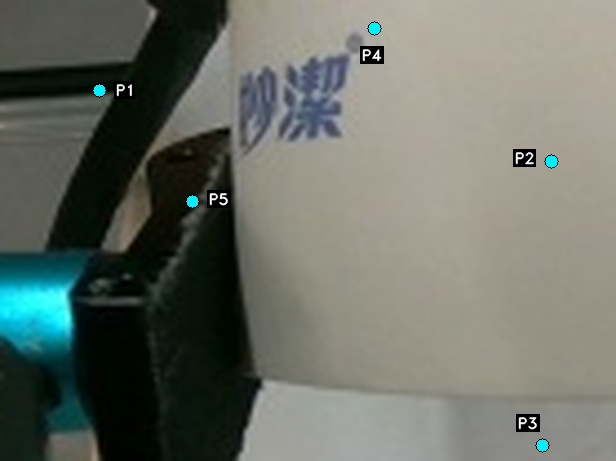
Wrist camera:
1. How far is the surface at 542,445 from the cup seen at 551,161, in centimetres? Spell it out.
Eighteen centimetres.
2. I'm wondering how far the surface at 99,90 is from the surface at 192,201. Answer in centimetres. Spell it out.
One hundred forty-two centimetres.
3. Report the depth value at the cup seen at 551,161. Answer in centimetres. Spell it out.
Seven centimetres.
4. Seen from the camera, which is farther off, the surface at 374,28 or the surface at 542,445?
The surface at 542,445.
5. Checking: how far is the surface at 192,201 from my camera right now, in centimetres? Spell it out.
Nine centimetres.
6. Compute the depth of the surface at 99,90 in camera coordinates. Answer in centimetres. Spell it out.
One hundred forty-seven centimetres.
